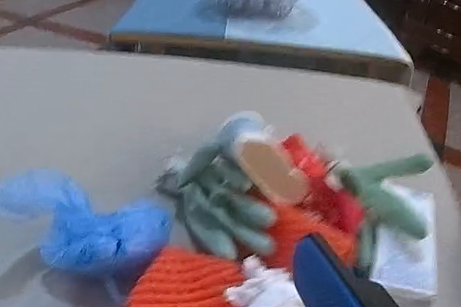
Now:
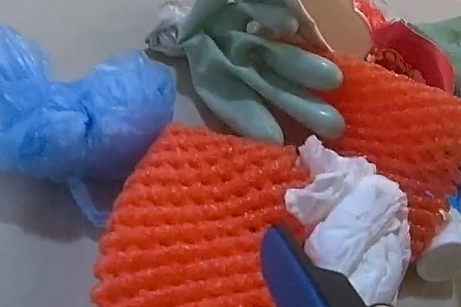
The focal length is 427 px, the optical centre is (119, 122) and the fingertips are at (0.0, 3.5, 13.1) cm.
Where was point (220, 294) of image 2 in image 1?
out of view
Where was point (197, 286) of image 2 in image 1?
out of view
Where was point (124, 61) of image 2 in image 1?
[141, 204]
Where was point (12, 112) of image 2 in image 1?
[71, 235]
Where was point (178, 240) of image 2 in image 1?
out of view
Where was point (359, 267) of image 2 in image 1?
out of view
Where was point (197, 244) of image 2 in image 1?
out of view
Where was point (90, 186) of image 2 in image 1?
[116, 281]
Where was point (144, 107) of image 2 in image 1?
[151, 235]
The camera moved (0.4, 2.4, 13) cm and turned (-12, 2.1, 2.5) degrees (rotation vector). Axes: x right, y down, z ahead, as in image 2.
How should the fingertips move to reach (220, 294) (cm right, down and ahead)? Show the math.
Same point in image 1: out of view, so can't triangulate
Depth by eye ≈ 12.9 cm
Right of the camera ≈ 3.3 cm
Down from the camera ≈ 5.6 cm
Offset = (right, down, depth) - fingertips = (3.3, 5.6, 12.9) - (0.0, 3.5, 13.1) = (3.3, 2.1, -0.2) cm
Between the fingers? no
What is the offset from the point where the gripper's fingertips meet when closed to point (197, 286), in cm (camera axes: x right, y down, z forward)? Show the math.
Same point in image 1: out of view, so can't triangulate
Depth by eye ≈ 13.0 cm
Right of the camera ≈ 2.5 cm
Down from the camera ≈ 5.3 cm
Offset = (right, down, depth) - fingertips = (2.5, 5.3, 13.0) - (0.0, 3.5, 13.1) = (2.5, 1.8, -0.1) cm
Between the fingers? maybe
